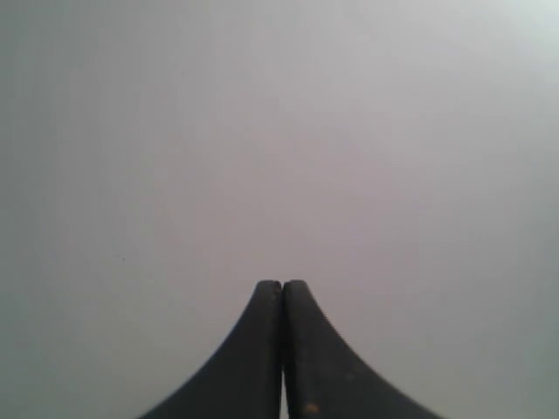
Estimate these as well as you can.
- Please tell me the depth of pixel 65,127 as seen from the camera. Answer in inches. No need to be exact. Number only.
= 15
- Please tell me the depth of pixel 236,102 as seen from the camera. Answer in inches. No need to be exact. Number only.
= 15
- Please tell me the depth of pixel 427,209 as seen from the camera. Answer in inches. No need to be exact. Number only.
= 16
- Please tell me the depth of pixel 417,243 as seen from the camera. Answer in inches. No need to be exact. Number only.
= 16
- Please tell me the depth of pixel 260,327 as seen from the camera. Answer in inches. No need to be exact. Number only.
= 4
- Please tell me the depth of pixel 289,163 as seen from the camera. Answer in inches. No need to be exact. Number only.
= 15
